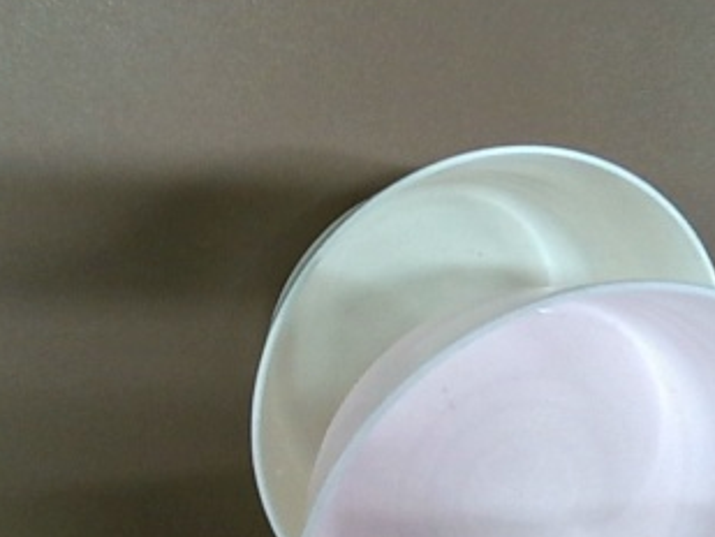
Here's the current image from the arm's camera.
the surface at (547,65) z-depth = 0.241 meters
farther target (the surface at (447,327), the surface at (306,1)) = The surface at (306,1)
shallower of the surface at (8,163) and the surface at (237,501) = The surface at (8,163)
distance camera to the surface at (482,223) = 0.246 meters
